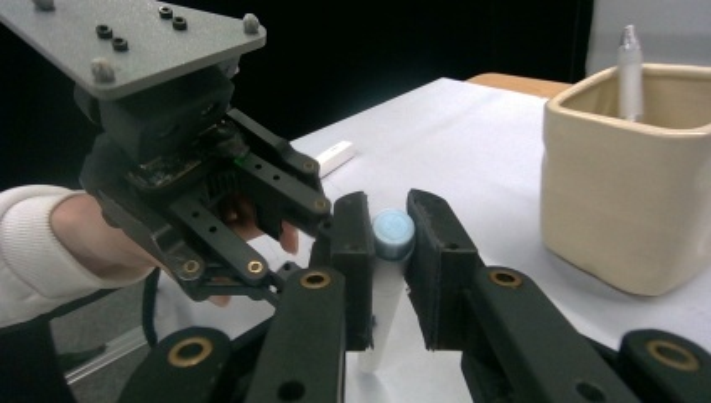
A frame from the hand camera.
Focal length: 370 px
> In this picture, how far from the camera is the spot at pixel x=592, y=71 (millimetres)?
Maybe 1647 millimetres.
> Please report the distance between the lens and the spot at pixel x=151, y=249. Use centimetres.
Maybe 14.4 centimetres.
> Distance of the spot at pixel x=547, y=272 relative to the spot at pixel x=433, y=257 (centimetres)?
Just about 20.2 centimetres.
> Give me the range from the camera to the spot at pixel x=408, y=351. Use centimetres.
Maybe 21.9 centimetres.
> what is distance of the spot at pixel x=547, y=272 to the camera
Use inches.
Its depth is about 9.5 inches.
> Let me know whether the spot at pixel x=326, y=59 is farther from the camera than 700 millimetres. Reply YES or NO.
YES
